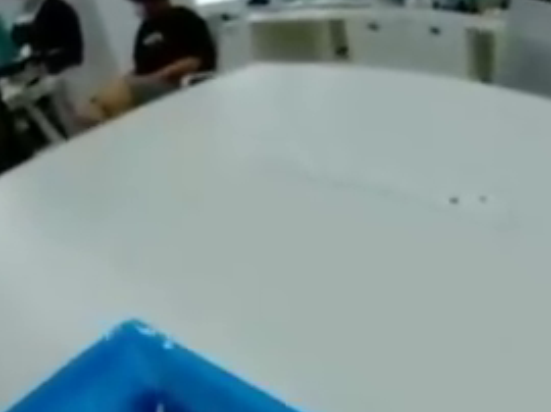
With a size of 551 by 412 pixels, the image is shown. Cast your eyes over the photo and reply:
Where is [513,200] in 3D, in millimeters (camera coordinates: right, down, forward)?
(257, -17, 415)

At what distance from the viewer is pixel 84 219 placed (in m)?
0.460

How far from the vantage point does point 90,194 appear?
52.1 cm

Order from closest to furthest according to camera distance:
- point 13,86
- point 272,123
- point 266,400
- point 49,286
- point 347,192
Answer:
point 266,400
point 49,286
point 347,192
point 272,123
point 13,86

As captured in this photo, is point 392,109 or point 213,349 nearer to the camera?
point 213,349

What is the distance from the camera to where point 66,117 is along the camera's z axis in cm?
216.2

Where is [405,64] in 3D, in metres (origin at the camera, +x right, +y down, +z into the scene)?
(0.803, -0.851, 2.423)

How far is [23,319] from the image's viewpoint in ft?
1.015

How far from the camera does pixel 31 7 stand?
214.1cm

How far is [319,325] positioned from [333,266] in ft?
0.217

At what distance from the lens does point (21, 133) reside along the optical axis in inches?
81.21

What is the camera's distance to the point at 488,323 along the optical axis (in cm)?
27.2

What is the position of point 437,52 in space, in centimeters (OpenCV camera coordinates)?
(96.0, -88.9, 225.5)

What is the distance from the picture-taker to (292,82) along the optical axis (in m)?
0.926

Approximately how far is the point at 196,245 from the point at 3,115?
5.607 feet

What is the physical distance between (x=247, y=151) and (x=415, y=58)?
2147mm

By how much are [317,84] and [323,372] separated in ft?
2.389

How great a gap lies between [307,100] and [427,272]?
0.512 meters

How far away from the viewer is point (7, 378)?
0.251 metres

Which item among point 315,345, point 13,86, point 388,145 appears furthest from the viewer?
point 13,86

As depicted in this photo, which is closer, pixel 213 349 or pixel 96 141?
pixel 213 349

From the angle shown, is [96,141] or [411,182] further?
[96,141]

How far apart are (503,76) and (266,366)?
3.467 meters
